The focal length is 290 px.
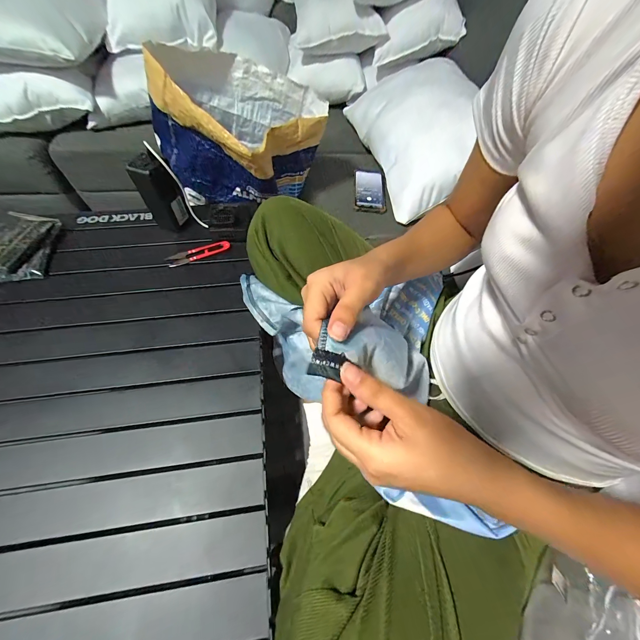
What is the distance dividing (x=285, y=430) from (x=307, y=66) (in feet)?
3.544

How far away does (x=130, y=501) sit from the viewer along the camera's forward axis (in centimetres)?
34.9

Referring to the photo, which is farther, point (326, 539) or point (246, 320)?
point (246, 320)

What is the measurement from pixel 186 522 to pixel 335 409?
0.285m

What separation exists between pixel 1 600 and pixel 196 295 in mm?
415

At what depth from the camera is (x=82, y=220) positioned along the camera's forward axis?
593mm

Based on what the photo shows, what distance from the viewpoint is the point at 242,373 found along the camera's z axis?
1.438 feet

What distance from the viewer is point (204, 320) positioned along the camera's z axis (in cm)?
48.3

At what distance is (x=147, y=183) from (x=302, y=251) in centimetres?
32.1

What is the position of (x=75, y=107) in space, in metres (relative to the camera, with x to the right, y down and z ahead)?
(-0.655, -0.569, 0.765)

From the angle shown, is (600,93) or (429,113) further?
(429,113)

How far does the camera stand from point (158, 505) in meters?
0.349

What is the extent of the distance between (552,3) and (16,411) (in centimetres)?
68.4

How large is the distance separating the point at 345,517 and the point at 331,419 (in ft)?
0.536

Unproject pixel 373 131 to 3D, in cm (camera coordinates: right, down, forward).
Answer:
(14.0, -49.7, 75.5)

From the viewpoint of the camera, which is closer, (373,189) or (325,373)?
(325,373)

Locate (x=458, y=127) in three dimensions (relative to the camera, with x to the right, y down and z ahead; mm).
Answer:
(306, -425, 630)

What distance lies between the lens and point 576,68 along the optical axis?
17.1cm

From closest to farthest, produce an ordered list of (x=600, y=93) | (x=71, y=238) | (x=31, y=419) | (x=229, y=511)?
(x=600, y=93), (x=229, y=511), (x=31, y=419), (x=71, y=238)

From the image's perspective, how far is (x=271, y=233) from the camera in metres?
0.409

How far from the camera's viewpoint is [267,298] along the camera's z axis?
42.8cm

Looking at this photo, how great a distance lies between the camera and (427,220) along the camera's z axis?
35.4 centimetres

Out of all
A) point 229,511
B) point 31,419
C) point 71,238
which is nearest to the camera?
point 229,511
